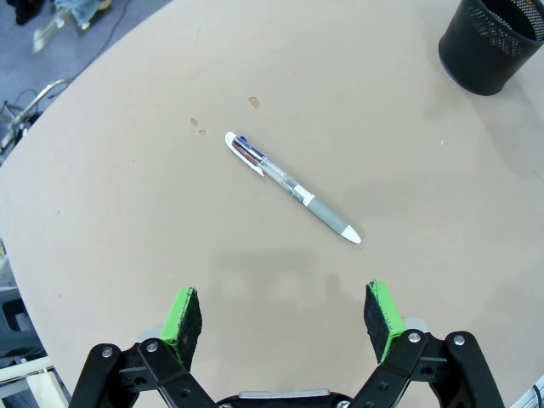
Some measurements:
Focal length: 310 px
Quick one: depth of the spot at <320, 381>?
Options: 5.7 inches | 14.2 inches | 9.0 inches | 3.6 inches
9.0 inches
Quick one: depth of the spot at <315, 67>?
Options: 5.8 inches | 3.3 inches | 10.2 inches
10.2 inches
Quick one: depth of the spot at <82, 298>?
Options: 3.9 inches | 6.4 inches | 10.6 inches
10.6 inches
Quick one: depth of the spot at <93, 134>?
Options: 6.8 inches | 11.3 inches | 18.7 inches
11.3 inches
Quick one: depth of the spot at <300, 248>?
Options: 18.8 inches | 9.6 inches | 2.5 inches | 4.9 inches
9.6 inches
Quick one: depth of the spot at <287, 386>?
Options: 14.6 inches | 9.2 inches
9.2 inches
